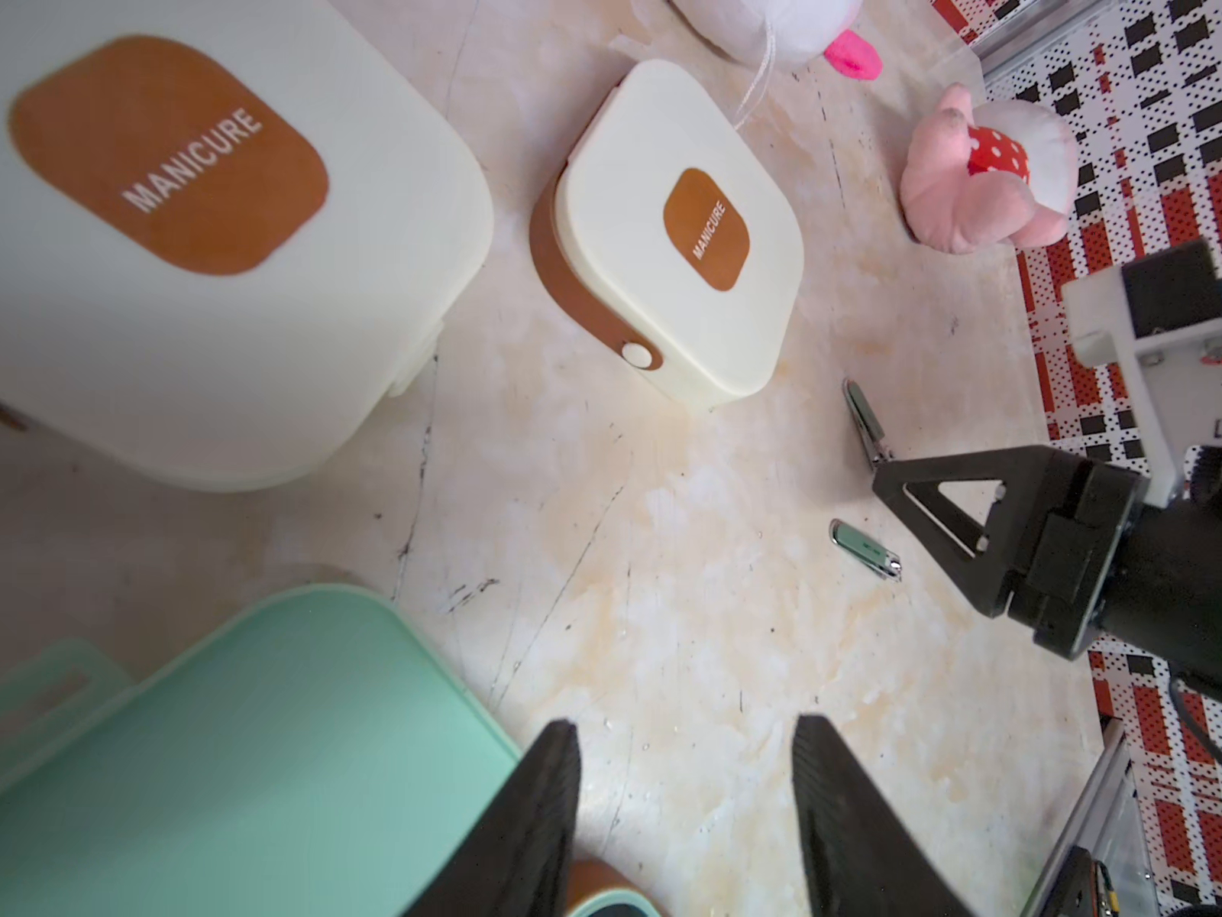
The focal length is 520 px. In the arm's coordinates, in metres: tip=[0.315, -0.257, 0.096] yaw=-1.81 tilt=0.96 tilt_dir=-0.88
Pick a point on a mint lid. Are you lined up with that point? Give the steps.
Mint lid: pixel (221, 746)
Spot straight below the gripper: (508, 688)
Gap right in the image ≈ -0.064 m
Gap up in the image ≈ -0.003 m
Image right, in the arm's axes = (cos(yaw), sin(yaw)) = (cos(-1.81), sin(-1.81)) = (-0.237, -0.972)
Image up, in the arm's axes = (-sin(yaw), cos(yaw)) = (0.972, -0.237)
Move = gap right × image right + gap up × image up = -0.064 × (-0.237, -0.972) + (-0.003) × (0.972, -0.237) = (0.012, 0.063) m
Target = tip + move = (0.315, -0.257) + (0.012, 0.063) = (0.327, -0.194) m
Length of the move = √(0.012² + 0.063²) = 0.064 m
Lined up (within 0.02 m)? 0.064 ≥ 0.02, so no
